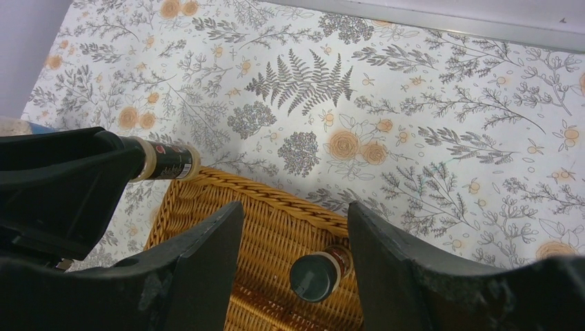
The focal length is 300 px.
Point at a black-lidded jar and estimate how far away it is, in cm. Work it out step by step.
Pixel: (321, 268)
Edge pixels: (306, 256), (336, 286)
Size in the image = sqrt((336 - 306)**2 + (286 - 256)**2) = 42 px
True size ~ 3.7 cm
Depth = focal length * true size / size in the image = 300 * 3.7 / 42 = 26.4 cm
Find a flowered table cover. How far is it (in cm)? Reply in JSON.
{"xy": [415, 121], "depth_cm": 37.4}
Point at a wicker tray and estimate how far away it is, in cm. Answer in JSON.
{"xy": [291, 227], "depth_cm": 38.4}
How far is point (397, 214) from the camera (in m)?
0.361
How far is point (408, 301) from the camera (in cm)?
6.7
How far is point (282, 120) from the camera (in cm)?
42.1
